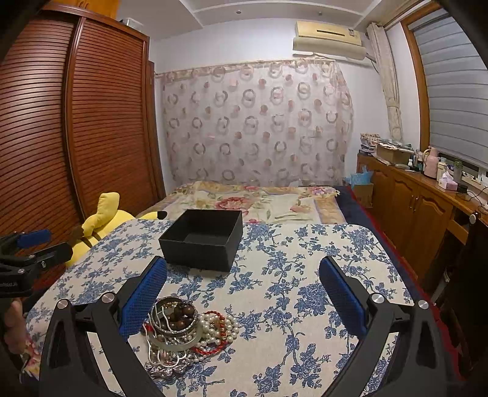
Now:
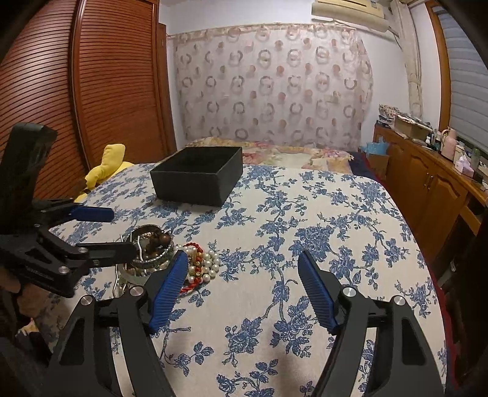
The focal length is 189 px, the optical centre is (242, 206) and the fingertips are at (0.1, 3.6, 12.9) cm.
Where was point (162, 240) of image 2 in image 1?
[186, 311]
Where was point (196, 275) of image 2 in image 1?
[222, 339]
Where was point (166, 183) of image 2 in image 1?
[176, 251]
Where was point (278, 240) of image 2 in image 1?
[284, 300]
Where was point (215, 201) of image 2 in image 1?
[224, 267]
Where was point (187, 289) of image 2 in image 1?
[215, 351]
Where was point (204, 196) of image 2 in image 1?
[213, 263]
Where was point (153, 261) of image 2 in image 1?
[183, 331]
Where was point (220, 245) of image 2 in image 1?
[235, 309]
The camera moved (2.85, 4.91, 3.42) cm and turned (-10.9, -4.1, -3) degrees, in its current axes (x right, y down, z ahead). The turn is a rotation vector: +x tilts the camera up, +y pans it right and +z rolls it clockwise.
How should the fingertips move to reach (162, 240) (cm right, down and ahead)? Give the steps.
Same point in image 1: (186, 311)
Lens distortion: large, but it has little effect on this depth
Corrected for the turn = (186, 311) rotated by (10.9, 4.1, 3) degrees = (200, 264)
Parallax in x = 200 - 162 = 38 px
Pixels from centre = 200 - 242 = -42 px
Depth = (focal length * move right - pixels from centre * move ahead) / parallax = (189 * 2.85 - (-42) * 3.42) / 38 = (538.65 - (-143.64)) / 38 = 682.29 / 38 = 18.0 cm
Right of the camera ≈ -8.3 cm
Down from the camera ≈ 3.6 cm
From the fingertips = (right, down, depth) - fingertips = (-8.3, 3.6, 18.0) - (0.1, 3.6, 12.9) = (-8.4, 0.0, 5.1) cm
If I closed now, would that point be between the fingertips? no
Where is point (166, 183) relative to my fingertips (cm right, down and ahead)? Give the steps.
Same point in image 1: (176, 251)
Lens distortion: too large to triangulate
Depth ≈ 29.0 cm
Right of the camera ≈ -12.5 cm
Down from the camera ≈ -3.7 cm
From the fingertips = (right, down, depth) - fingertips = (-12.5, -3.7, 29.0) - (0.1, 3.6, 12.9) = (-12.6, -7.3, 16.1) cm
If I closed now, would that point be between the fingertips? no
